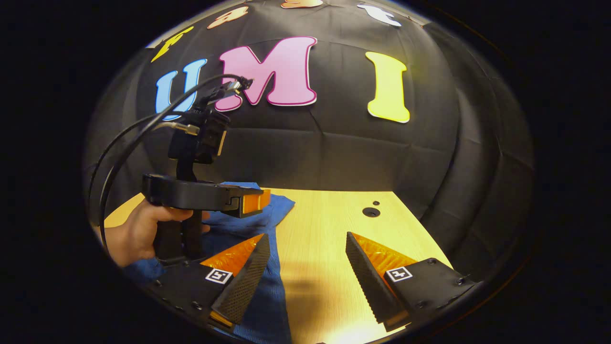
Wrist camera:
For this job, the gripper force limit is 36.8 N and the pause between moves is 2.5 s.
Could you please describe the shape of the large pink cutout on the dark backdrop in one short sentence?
It is shaped like a capital letter M.
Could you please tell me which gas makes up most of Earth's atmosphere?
Nitrogen
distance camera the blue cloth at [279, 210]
Approximately 387 mm.
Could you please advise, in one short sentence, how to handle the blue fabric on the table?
Pinch it gently by an edge and lift it slowly so it doesn't snag.
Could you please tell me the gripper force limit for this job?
36.8 N
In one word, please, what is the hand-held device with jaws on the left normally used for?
Gripping
